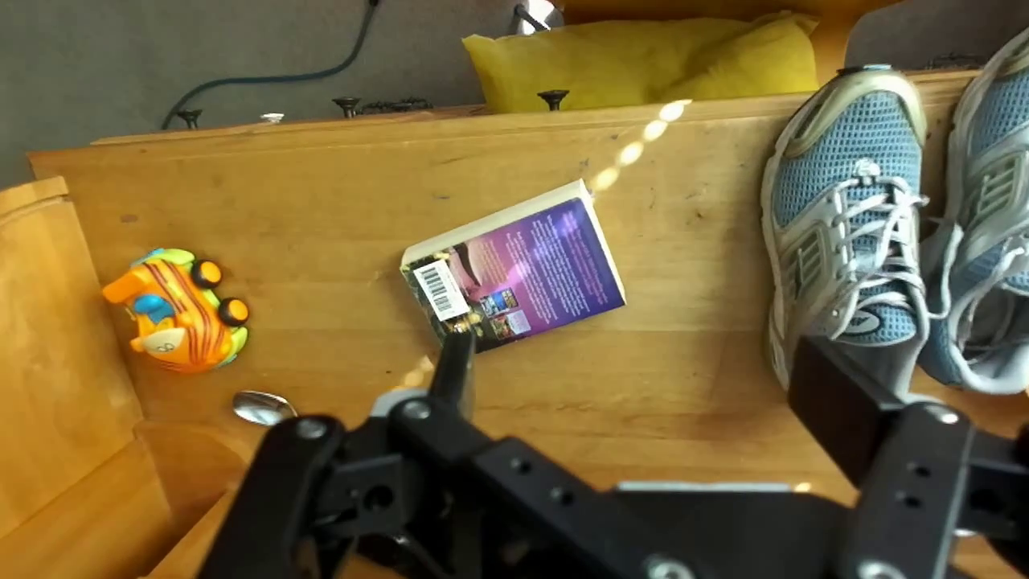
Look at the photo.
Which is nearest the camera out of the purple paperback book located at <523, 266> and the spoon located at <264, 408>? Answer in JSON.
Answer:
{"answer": "purple paperback book"}
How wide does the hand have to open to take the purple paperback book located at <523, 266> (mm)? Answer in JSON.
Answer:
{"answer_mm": 111}
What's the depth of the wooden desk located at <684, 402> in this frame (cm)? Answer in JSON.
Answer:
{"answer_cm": 55.0}
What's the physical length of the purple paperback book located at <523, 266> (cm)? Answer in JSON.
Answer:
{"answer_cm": 16.9}
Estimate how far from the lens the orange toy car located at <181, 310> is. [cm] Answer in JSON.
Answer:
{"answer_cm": 53.9}
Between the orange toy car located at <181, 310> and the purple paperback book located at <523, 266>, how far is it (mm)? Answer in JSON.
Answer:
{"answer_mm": 318}
